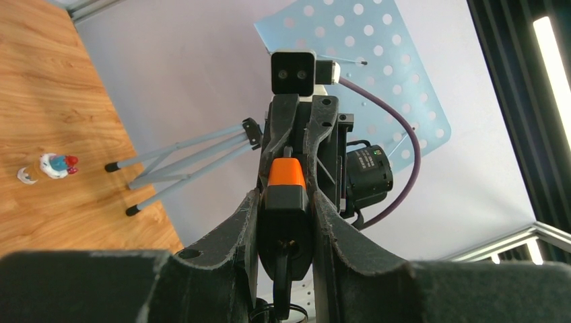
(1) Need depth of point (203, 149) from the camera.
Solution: I'd estimate 67.8 centimetres.
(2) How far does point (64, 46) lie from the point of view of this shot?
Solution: 63.7 centimetres, roughly.
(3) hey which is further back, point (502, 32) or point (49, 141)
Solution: Point (502, 32) is farther.
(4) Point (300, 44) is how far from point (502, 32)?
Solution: roughly 237.3 centimetres
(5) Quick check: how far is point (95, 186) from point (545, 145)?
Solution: They're about 277.2 centimetres apart.
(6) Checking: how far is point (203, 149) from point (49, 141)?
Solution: It comes to 28.0 centimetres.
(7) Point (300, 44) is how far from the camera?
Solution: About 54.6 centimetres.
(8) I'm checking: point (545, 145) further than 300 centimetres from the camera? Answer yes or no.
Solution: No.
